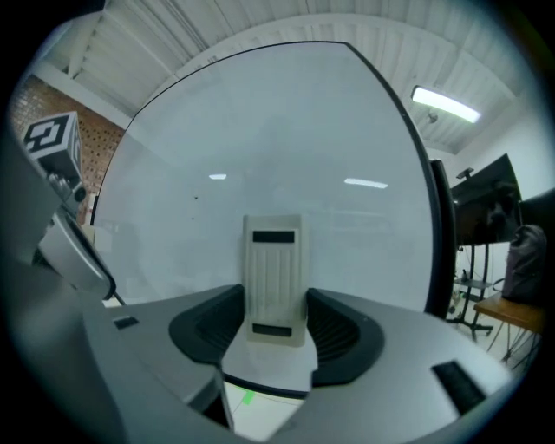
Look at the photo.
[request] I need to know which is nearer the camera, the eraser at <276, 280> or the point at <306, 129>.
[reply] eraser at <276, 280>
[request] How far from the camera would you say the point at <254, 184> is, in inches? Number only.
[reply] 5.7
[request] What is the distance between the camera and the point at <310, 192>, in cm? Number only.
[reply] 13.2
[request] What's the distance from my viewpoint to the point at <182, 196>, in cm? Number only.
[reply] 16.1
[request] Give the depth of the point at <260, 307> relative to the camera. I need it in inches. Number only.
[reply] 3.5
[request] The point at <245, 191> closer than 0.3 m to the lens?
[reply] yes
